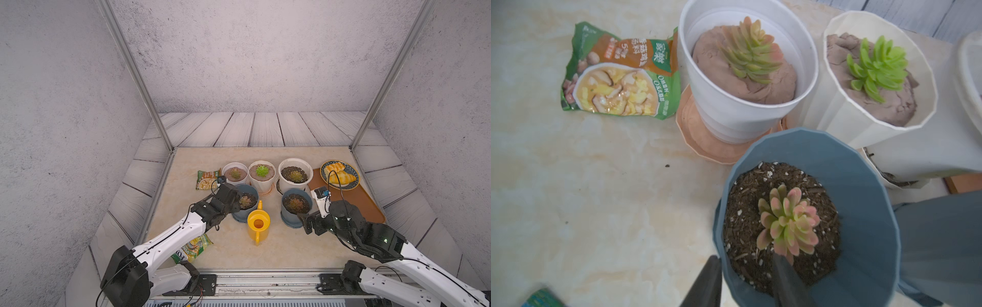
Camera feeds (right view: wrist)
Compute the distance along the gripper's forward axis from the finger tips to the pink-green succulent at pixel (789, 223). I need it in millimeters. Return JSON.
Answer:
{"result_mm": 50}
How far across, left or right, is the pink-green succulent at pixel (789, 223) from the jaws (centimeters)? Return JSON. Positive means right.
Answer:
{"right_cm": 4.1}
